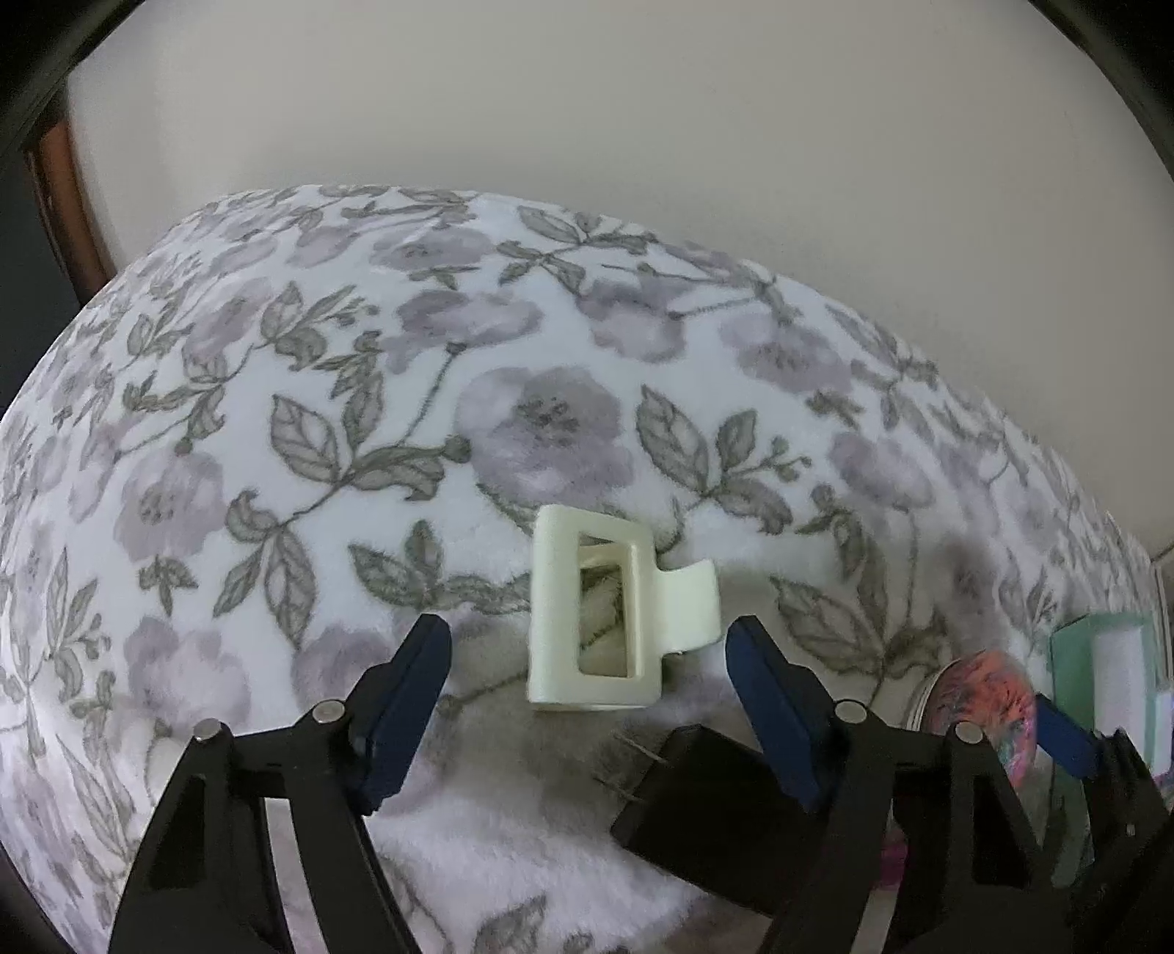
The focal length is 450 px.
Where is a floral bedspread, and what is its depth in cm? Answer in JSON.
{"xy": [303, 432], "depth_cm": 15.3}
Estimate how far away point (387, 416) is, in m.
0.161
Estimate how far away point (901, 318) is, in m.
0.248
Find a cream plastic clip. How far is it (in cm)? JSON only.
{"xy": [670, 607], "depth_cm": 11.6}
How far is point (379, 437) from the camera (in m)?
0.156
